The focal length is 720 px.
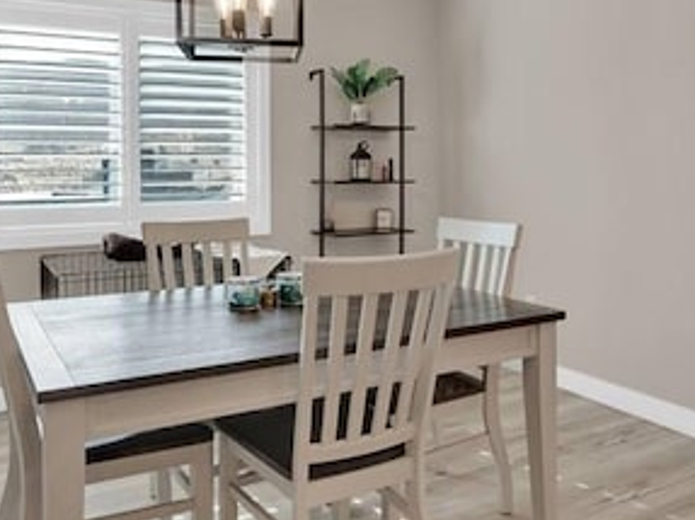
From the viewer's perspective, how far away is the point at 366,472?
212cm

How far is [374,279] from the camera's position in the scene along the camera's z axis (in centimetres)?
186

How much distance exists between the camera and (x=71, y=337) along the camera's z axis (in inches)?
83.7

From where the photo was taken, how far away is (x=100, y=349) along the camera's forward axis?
6.58ft

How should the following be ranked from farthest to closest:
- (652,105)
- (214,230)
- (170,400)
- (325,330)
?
(652,105) > (214,230) > (325,330) > (170,400)

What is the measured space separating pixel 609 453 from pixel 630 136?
157cm

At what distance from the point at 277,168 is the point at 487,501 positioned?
2392 millimetres

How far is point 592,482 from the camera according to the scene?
3.13 metres

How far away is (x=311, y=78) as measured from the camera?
455 cm

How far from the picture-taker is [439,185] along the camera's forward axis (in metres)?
5.16

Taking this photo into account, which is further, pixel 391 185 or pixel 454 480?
pixel 391 185

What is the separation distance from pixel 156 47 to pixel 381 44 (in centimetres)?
155

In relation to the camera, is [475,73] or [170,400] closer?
[170,400]

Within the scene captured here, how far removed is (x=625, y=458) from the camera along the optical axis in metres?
3.37

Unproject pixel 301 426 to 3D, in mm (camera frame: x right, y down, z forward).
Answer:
(-121, 423, 1949)

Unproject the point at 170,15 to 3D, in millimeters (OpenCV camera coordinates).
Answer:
(-1026, -1422, 4033)

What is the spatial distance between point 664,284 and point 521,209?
41.6 inches

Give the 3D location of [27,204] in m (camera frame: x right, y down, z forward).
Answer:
(-1.69, -0.31, 3.80)

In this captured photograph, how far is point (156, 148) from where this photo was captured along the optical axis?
4.14 metres

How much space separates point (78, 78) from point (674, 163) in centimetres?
313

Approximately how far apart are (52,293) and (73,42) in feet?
4.45

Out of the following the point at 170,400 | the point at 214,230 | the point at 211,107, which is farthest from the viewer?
the point at 211,107

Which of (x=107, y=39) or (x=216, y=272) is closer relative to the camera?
(x=216, y=272)
